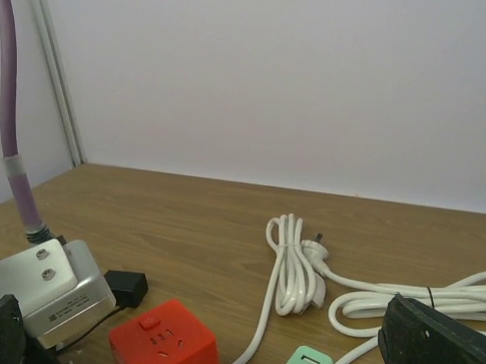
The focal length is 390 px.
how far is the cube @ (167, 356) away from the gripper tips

179 mm

